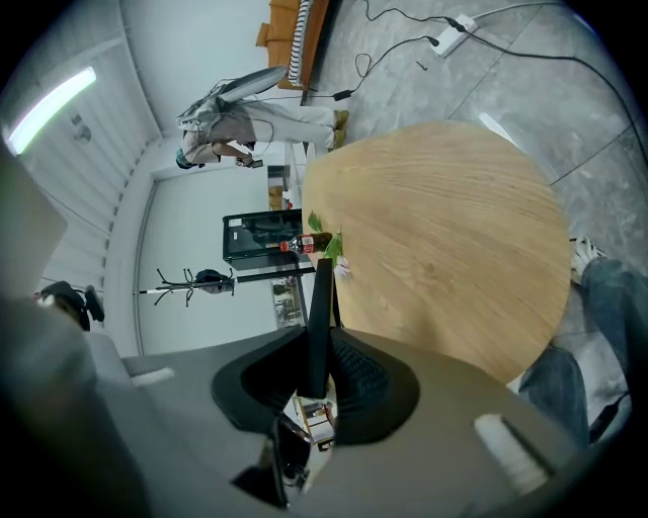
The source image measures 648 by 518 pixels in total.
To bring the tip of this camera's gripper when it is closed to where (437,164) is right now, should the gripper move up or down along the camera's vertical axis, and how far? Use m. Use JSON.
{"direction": "up", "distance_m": 0.154}

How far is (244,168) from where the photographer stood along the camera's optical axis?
196.3 cm

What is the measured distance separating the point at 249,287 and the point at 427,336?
1711mm

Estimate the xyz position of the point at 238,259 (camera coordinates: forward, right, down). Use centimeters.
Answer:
(112.1, -64.9, 2.5)

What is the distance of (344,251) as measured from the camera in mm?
403

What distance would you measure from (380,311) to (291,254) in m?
1.073

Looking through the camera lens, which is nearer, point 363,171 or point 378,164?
point 378,164

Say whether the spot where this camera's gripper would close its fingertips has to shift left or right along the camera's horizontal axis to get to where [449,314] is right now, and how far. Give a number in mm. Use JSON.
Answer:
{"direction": "right", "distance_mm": 153}

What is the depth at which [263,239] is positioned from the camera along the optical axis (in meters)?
1.175

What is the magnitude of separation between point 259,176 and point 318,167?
6.173ft

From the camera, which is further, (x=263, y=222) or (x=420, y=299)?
(x=263, y=222)

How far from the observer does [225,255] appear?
1076mm

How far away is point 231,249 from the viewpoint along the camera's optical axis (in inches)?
43.29

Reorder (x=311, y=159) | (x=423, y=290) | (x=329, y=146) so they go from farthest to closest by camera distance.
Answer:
(x=311, y=159) > (x=329, y=146) > (x=423, y=290)

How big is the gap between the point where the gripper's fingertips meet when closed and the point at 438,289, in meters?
0.153

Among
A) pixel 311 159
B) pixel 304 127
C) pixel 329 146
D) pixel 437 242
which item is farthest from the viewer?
pixel 311 159

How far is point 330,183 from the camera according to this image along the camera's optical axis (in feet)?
1.431

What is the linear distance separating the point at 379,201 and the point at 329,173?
10.41 inches

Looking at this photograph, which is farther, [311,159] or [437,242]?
[311,159]

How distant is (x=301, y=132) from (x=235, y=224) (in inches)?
36.83

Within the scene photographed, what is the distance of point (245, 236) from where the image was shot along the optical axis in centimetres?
115.1

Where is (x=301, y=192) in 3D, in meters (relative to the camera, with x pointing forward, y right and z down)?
(1.811, -0.242, -0.794)

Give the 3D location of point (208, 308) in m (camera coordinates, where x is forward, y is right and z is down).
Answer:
(1.410, -1.240, 0.572)

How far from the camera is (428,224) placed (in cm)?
15.7

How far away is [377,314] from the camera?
284 millimetres

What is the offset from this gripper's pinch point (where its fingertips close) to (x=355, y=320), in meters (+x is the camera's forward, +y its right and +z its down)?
(0.276, 0.101, 0.117)

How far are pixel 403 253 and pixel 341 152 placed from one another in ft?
0.985
